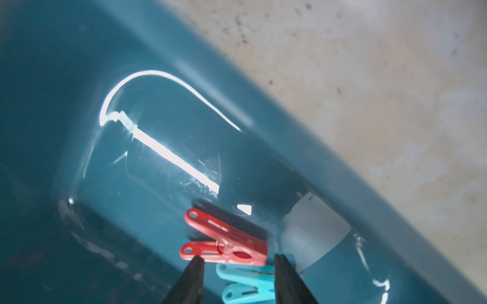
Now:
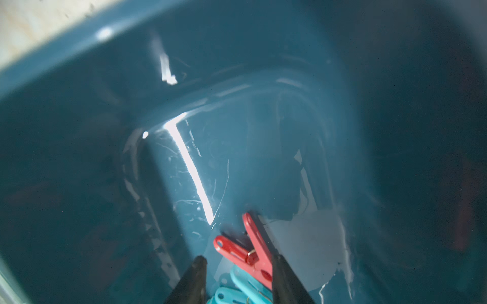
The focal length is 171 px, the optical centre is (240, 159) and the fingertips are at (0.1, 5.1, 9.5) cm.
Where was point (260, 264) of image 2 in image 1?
[232, 246]
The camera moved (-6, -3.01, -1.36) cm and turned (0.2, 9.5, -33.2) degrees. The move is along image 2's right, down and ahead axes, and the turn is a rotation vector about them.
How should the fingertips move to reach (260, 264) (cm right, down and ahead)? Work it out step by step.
Same point in image 1: (232, 246)
Lens distortion: small
Without the rotation = (232, 246) rotated by (-0.2, -9.5, 33.2) degrees = (155, 223)
Parallax in x = 155 - 260 = -105 px
Pixels from centre = 155 - 240 = -85 px
Depth = (focal length * move right - pixels from centre * move ahead) / parallax = (171 * (-6) - (-85) * (-1.36)) / (-105) = (-1026 - 115.6) / (-105) = -1141.6 / (-105) = 10.9 cm
Right of the camera ≈ 1.3 cm
Down from the camera ≈ 6.2 cm
Offset = (right, down, depth) - fingertips = (1.3, 6.2, 10.9) - (0.1, 5.1, 9.5) = (1.2, 1.1, 1.4) cm
Between the fingers? maybe
